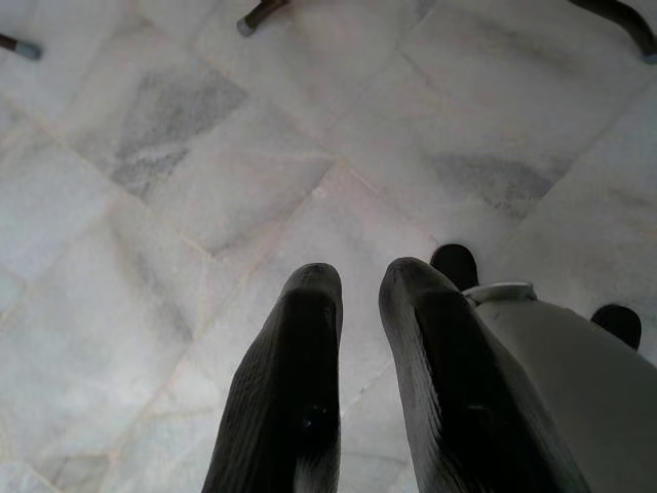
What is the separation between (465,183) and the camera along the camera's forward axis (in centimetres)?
63.8

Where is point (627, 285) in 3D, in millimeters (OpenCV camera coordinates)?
(430, 57, 605)

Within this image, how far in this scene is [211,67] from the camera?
0.682m

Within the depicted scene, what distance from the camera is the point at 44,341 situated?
700 mm

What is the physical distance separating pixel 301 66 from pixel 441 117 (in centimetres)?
23.7

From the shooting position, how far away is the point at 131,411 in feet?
2.227

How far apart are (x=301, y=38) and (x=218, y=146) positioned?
21.8 cm

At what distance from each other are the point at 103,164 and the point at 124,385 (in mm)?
368

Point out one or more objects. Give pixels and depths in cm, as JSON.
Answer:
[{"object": "tiled floor", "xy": [155, 206], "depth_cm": 68.5}]

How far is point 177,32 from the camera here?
0.689 m

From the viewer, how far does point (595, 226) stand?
2.021 ft

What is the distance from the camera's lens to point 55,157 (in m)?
0.708

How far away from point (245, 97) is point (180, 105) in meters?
0.112

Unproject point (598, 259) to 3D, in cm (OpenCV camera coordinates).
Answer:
(39.3, 2.0, 61.2)

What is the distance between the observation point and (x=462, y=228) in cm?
63.5
